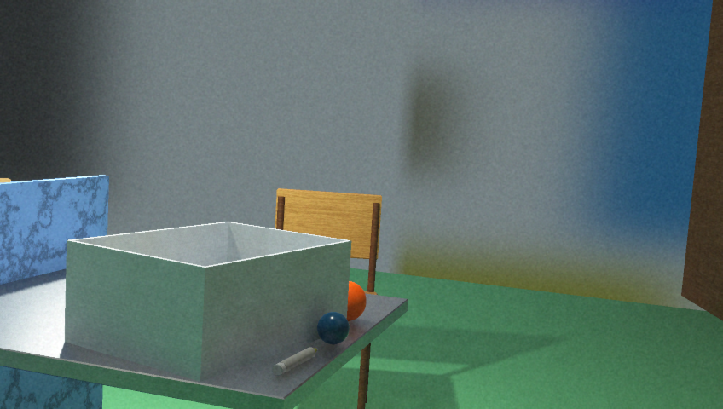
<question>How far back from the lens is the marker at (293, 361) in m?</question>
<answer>1.24</answer>
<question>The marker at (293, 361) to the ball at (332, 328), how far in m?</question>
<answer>0.15</answer>
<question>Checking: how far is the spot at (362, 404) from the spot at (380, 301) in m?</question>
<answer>1.20</answer>
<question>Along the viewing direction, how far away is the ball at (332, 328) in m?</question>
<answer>1.38</answer>
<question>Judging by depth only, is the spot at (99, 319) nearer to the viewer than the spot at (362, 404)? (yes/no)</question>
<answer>Yes</answer>
